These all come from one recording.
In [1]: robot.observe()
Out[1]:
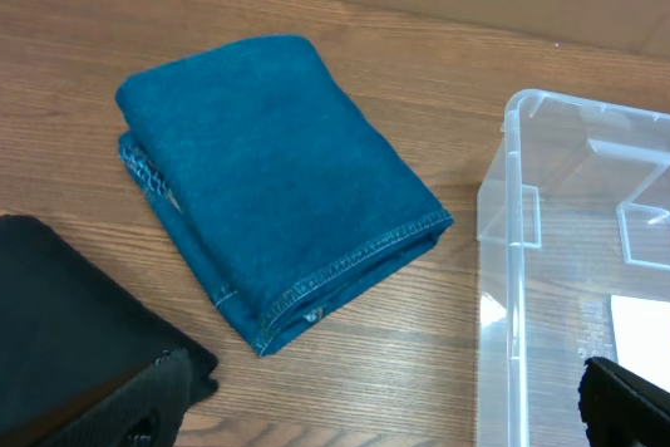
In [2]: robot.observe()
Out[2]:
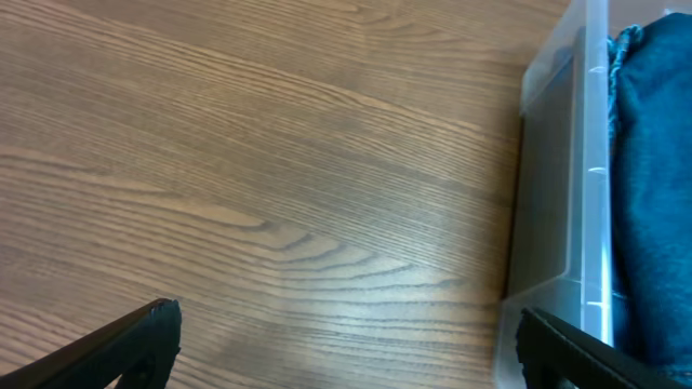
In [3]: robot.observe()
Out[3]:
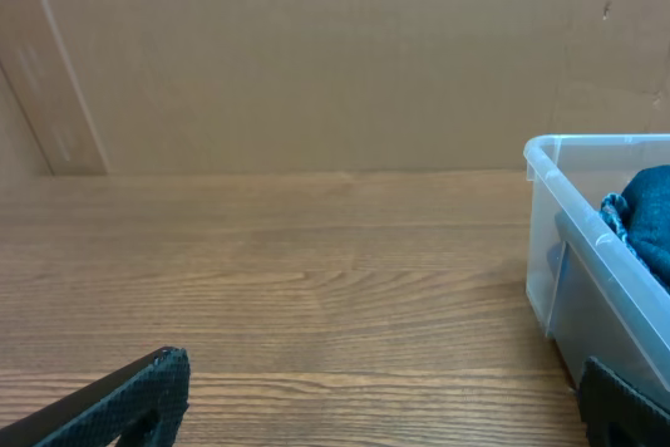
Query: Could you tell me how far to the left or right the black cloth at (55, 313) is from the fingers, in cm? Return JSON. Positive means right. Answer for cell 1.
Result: {"right_cm": -25.9}
